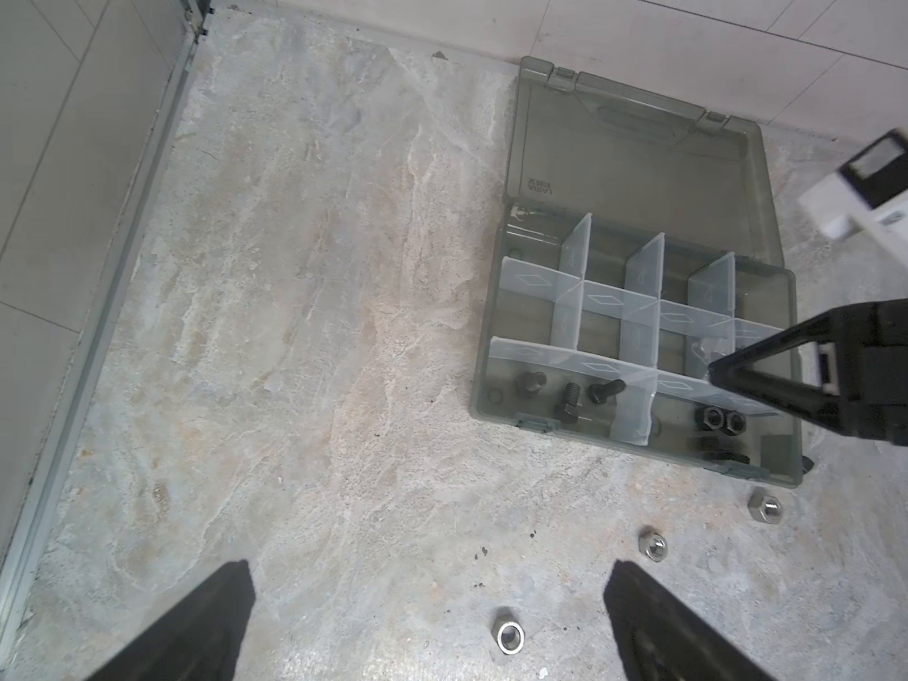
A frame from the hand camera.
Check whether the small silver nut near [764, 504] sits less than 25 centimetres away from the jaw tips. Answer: No
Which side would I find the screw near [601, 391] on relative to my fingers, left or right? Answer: Right
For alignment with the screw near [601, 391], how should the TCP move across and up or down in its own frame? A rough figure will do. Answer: Right 0.17 metres, then down 0.10 metres
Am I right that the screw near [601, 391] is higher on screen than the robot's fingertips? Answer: Yes
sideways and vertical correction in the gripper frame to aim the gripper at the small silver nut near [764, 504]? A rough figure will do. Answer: Right 0.33 metres, then down 0.19 metres
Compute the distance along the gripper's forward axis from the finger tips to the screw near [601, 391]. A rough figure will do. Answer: ~0.25 metres
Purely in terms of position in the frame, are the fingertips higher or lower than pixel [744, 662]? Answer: Higher
